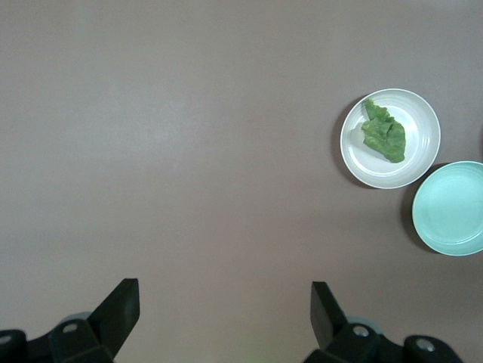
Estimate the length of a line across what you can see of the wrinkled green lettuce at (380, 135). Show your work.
Actual span ≈ 7.8 cm
Edge pixels: (372, 148), (393, 117)
Span in the image = √((393 - 372)² + (148 - 117)²) = 37 px
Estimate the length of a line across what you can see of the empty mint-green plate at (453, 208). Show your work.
Actual span ≈ 19.1 cm
Edge pixels: (447, 164), (447, 254)
Span in the image = 254 - 164 = 90 px
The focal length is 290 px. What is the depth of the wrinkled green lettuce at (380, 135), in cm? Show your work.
Depth = focal length × actual span / span in the image = 290 × 7.8 / 37 = 61.1 cm
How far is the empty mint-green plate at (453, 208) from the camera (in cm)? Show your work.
Depth = focal length × actual span / span in the image = 290 × 19.1 / 90 = 61.5 cm
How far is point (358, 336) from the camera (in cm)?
10.2
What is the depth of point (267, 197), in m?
0.63
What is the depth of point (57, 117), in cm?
62.0
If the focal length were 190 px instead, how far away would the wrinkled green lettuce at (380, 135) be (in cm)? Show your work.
Depth = focal length × actual span / span in the image = 190 × 7.8 / 37 = 40.1 cm
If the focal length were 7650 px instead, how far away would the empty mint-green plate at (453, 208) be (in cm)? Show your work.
Depth = focal length × actual span / span in the image = 7650 × 19.1 / 90 = 1623.5 cm
